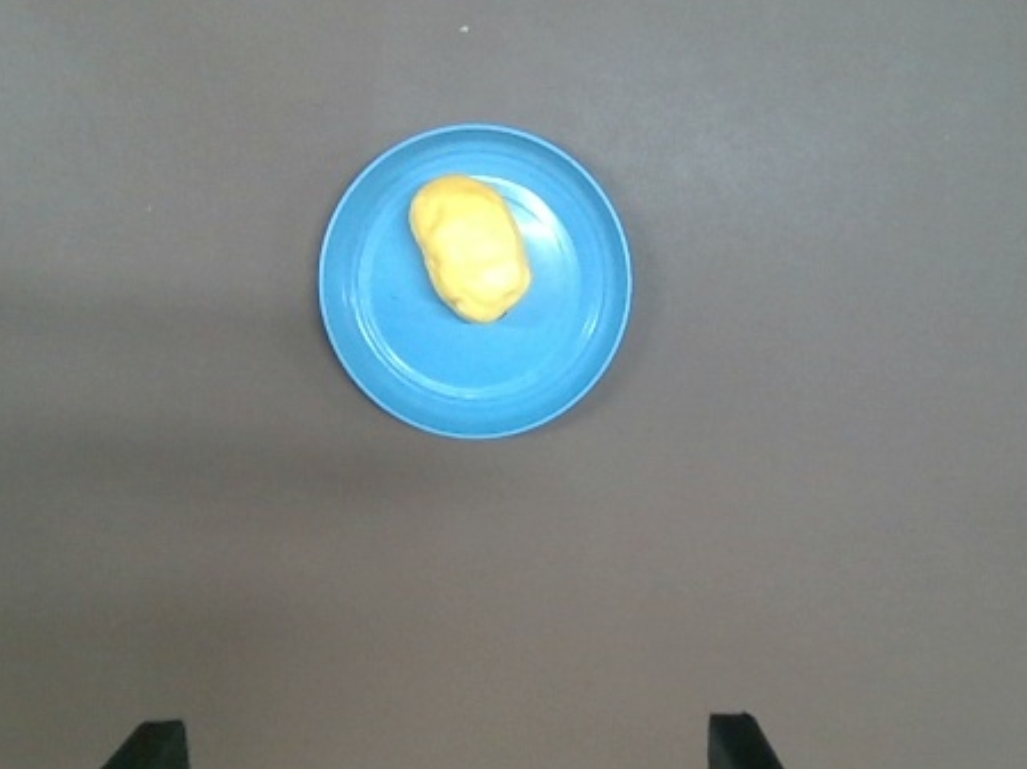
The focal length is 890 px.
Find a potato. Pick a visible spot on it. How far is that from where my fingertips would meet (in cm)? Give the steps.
Where the fingertips would meet: pixel (449, 731), depth ≈ 16.4 cm
Potato: pixel (471, 249), depth ≈ 52.1 cm
Ahead = object depth - fingertip depth = 52.1 - 16.4 = 35.7 cm
Right of the fingertips ≈ -1.1 cm
Down from the fingertips ≈ -15.4 cm
Straight-line distance = √(ahead² + right² + down²) = √(35.7² + (-1.1)² + (-15.4)²) = 38.9 cm
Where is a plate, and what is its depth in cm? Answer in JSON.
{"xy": [558, 352], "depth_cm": 57.7}
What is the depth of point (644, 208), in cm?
56.7
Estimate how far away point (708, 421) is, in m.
0.598
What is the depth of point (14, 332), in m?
0.585
